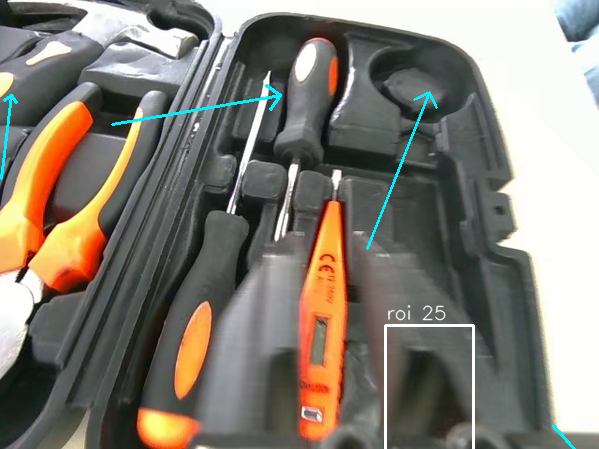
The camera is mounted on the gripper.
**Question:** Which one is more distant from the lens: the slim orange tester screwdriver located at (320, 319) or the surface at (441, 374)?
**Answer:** The slim orange tester screwdriver located at (320, 319).

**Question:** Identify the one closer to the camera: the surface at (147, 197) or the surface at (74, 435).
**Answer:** The surface at (74, 435).

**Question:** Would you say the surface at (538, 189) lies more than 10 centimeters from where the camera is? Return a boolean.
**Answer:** True

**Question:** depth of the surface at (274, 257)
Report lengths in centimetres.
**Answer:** About 8.3 centimeters.

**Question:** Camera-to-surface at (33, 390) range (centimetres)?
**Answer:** About 11.6 centimeters.

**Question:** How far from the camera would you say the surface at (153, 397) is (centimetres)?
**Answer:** About 11.2 centimeters.

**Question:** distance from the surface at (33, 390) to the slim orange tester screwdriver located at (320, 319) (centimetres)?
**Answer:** About 9.5 centimeters.

